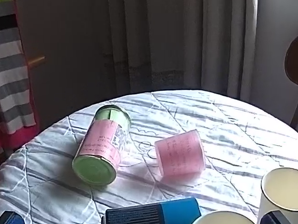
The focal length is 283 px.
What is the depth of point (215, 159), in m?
0.447
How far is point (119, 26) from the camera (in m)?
1.279
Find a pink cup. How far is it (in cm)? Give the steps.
Pixel: (179, 153)
Edge pixels: (157, 161), (202, 150)
Size in the image = sqrt((202 - 157)**2 + (161 - 150)**2) = 46 px
True size ~ 6.6 cm
Depth = focal length * true size / size in the image = 283 * 6.6 / 46 = 40.6 cm
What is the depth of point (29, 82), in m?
1.092
